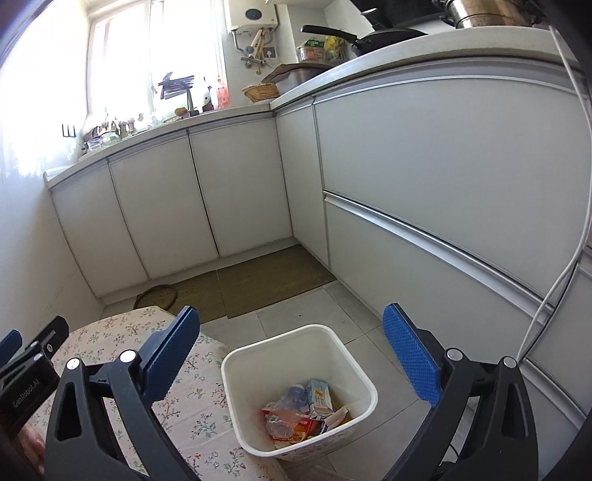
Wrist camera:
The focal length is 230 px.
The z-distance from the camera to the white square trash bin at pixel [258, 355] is 16 inches.
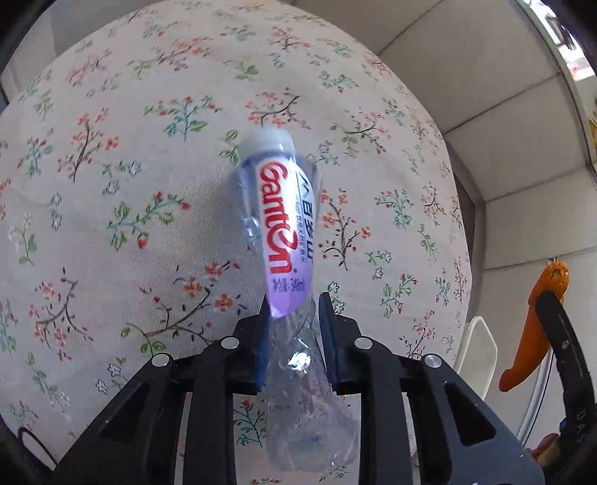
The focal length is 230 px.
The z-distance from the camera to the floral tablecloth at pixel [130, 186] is 4 inches.
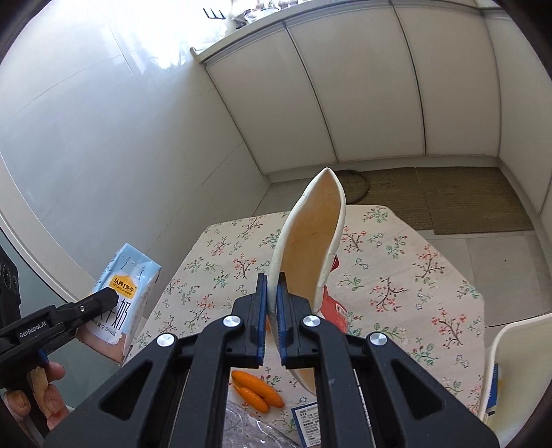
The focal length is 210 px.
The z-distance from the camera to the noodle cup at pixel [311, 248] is 5 inches.
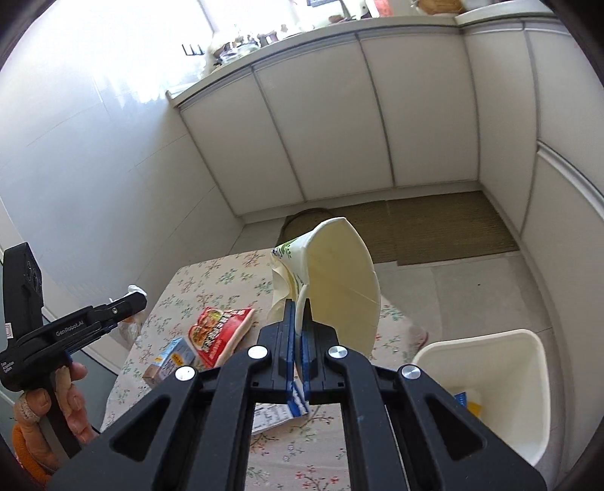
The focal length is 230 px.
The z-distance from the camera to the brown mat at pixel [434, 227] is 30 inches.
